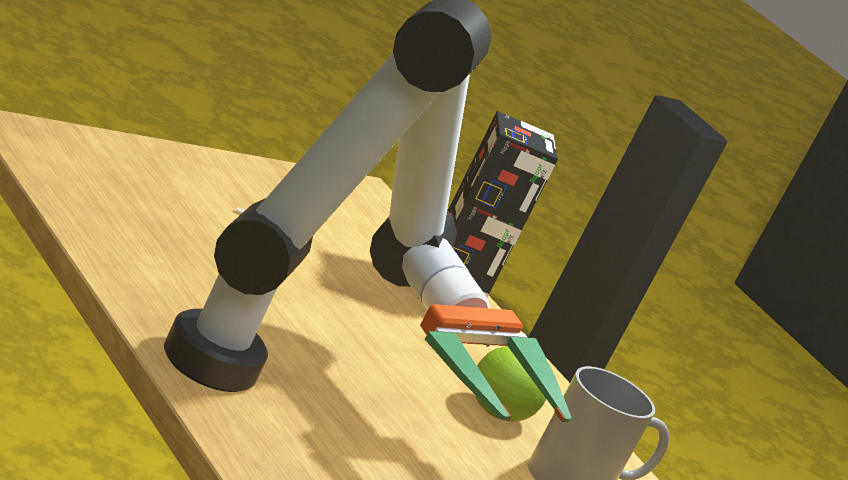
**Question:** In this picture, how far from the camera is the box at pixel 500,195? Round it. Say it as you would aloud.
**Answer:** Two hundred twenty-one centimetres.

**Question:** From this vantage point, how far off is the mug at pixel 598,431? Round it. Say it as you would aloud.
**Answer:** One hundred ninety-six centimetres.

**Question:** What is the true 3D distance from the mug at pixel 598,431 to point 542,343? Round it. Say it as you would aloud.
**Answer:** One hundred fifty-eight centimetres.

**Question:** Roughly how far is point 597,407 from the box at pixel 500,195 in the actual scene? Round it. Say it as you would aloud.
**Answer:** Thirty-four centimetres.

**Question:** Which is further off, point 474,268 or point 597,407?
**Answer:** Point 474,268.

